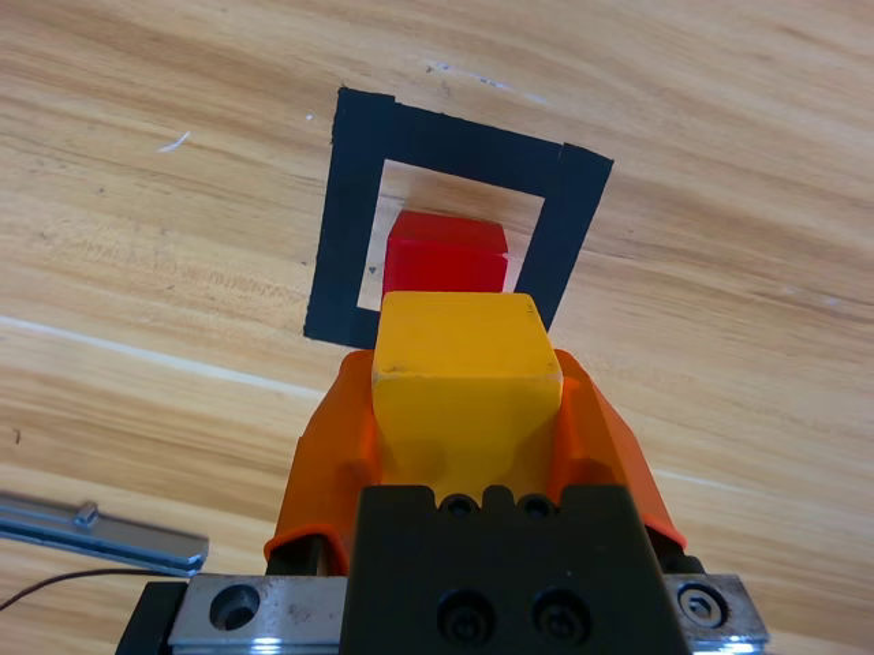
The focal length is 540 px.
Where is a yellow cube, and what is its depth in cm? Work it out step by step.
Pixel: (466, 365)
Edges: (373, 396), (560, 396)
Span in pixels = 560 - 373 = 187 px
Actual span: about 3.9 cm
Distance from the camera = focal length * actual span / span in pixels = 540 * 3.9 / 187 = 11.3 cm
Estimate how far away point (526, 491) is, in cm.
12.5
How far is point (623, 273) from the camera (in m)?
0.215
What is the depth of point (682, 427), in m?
0.247
